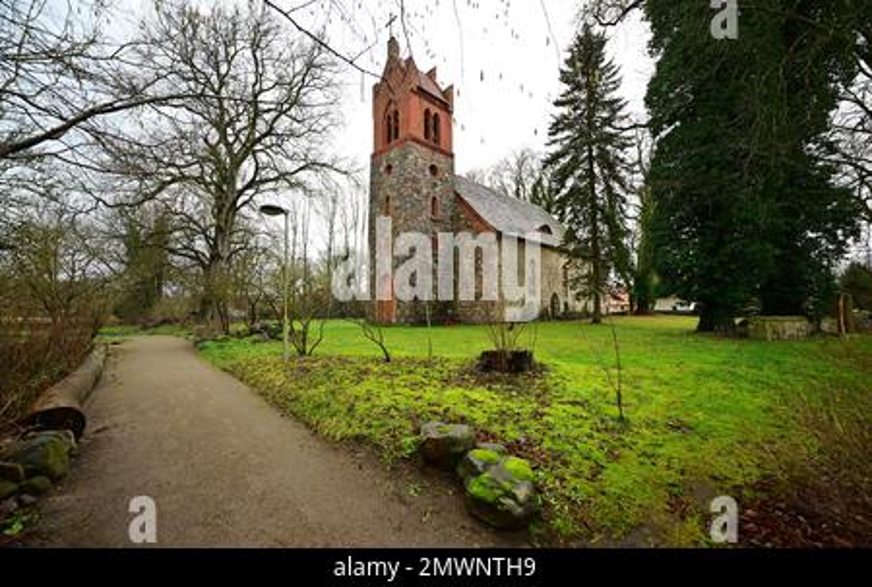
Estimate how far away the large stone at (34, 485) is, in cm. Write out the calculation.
Edges: (19, 485), (52, 485)
True size: about 30.9 cm
Size in the image = 52 - 19 = 33 px
Focal length: about 360 px
Distance = focal length * true size / size in the image = 360 * 30.9 / 33 = 337.1 cm
